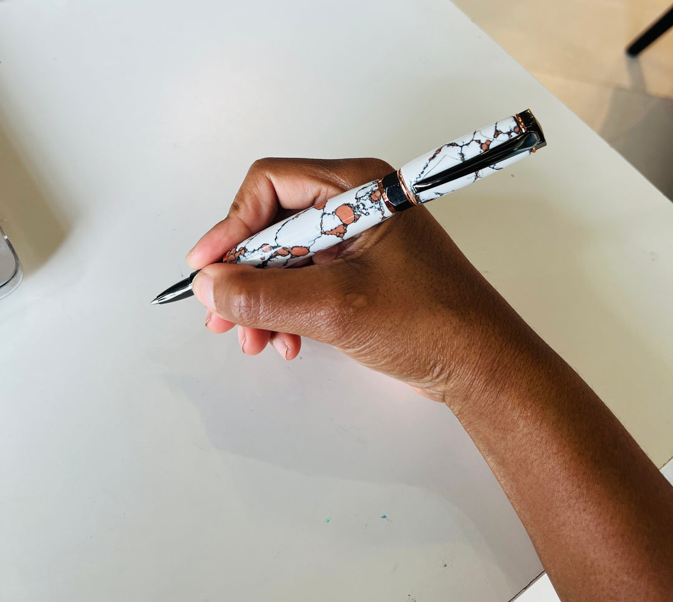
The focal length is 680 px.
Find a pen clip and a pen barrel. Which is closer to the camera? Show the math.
Pen clip: at (490, 155), depth ≈ 20.0 cm
Pen barrel: at (314, 228), depth ≈ 23.9 cm
Comparison: 20.0 < 23.9
Answer: pen clip
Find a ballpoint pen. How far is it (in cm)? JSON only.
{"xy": [383, 198], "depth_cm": 22.4}
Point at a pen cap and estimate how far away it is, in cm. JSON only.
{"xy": [471, 157], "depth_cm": 20.3}
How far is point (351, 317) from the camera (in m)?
0.236
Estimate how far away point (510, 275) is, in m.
0.293
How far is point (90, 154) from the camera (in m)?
0.289
